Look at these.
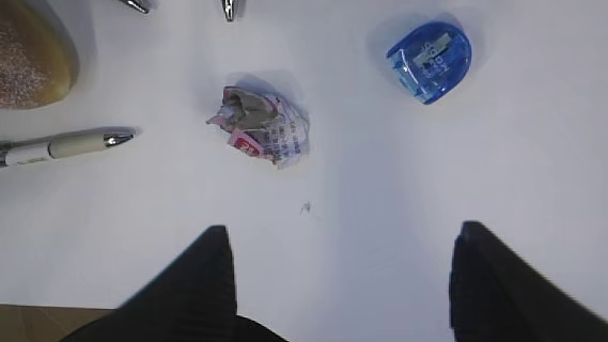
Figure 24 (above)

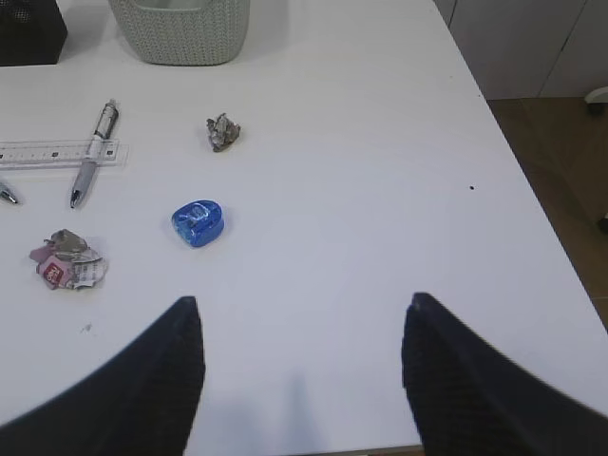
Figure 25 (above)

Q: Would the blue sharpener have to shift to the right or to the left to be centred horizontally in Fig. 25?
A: right
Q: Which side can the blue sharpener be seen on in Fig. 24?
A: right
